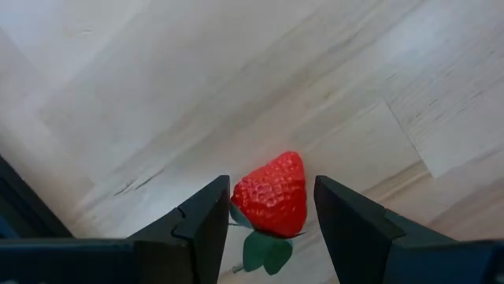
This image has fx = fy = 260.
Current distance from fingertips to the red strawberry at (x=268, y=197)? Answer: Approx. 15 mm.
